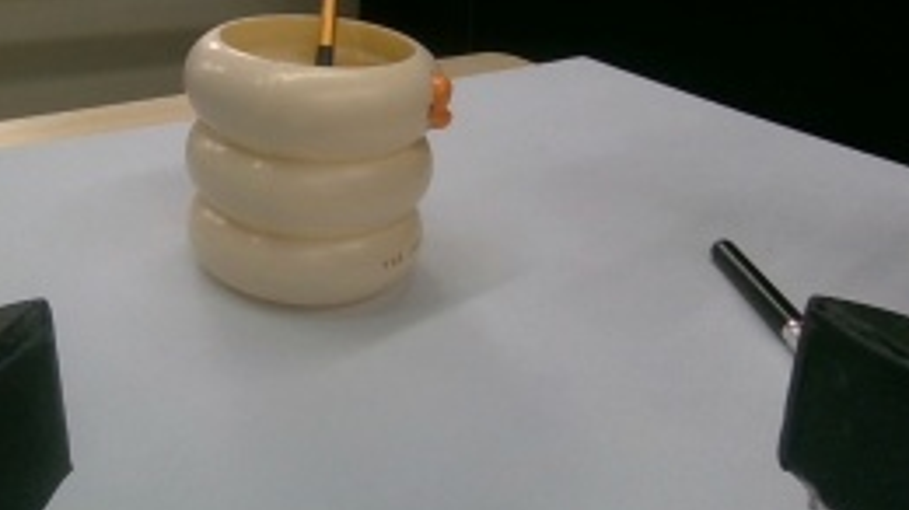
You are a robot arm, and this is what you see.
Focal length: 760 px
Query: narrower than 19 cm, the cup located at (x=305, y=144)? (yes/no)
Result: Yes.
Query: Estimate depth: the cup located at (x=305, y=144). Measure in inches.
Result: 10.7
